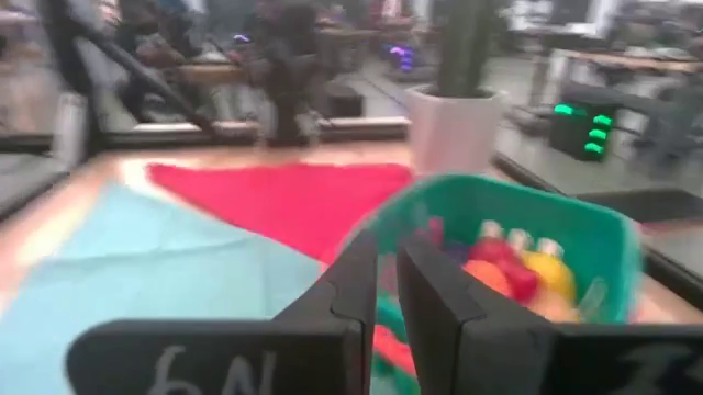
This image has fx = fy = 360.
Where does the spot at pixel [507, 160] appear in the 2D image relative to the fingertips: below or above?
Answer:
above
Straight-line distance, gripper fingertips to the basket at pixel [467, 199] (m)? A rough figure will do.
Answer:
0.27 meters
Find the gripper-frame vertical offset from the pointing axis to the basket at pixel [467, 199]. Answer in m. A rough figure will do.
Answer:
down: 0.07 meters
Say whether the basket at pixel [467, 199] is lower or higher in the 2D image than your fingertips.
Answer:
higher
